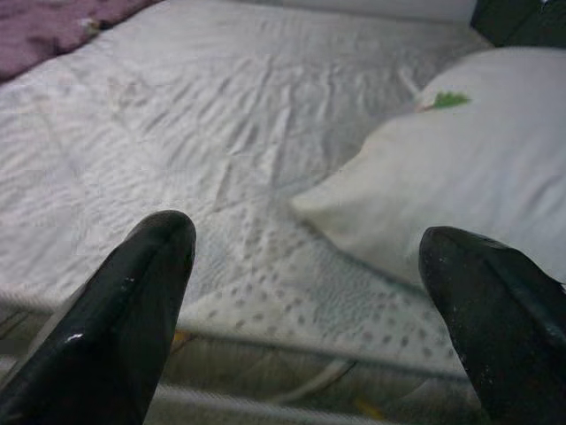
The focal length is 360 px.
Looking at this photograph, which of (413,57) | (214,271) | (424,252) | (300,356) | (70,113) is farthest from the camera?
(413,57)

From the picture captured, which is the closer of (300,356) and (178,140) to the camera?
(300,356)

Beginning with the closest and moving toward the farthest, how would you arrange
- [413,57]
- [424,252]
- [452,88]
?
[424,252]
[452,88]
[413,57]

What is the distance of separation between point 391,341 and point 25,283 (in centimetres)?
34.4

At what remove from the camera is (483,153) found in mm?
310

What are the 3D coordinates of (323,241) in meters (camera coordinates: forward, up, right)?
(0.407, -0.031, 0.041)

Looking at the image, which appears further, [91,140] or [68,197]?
[91,140]

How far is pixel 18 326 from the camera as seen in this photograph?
324 millimetres

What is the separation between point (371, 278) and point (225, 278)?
0.494 ft

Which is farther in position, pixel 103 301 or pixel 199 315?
pixel 199 315

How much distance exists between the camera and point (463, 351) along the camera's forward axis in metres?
0.08

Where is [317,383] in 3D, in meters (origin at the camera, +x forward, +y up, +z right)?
(0.312, -0.148, 0.026)

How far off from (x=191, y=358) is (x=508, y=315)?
0.30 metres

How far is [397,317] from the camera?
342mm

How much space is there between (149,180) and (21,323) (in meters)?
0.21

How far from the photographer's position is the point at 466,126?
34.1 centimetres

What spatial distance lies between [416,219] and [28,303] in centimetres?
35.4

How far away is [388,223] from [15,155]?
0.50 metres

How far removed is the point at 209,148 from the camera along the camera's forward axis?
53.5 cm

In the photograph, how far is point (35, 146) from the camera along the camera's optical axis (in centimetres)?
50.8

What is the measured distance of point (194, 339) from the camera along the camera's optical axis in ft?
1.03

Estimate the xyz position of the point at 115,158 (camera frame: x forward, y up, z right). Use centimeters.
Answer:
(50.0, 7.7, -23.9)

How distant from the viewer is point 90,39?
0.87 meters
